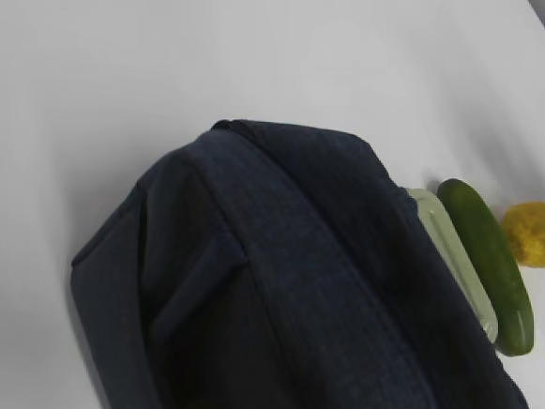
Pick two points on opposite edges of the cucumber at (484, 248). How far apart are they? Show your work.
Real span ≈ 15.6 cm
Opposite edges: (458, 180), (524, 353)
Span in pixels = √((524 - 458)² + (353 - 180)²) = 185 px
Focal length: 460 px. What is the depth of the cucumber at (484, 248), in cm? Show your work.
Distance from the camera = focal length × real span / span in pixels = 460 × 15.6 / 185 = 38.8 cm
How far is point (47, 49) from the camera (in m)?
0.344
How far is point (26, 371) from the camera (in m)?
0.274
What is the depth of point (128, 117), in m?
0.350
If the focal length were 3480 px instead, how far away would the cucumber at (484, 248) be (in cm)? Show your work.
Distance from the camera = focal length × real span / span in pixels = 3480 × 15.6 / 185 = 293.4 cm
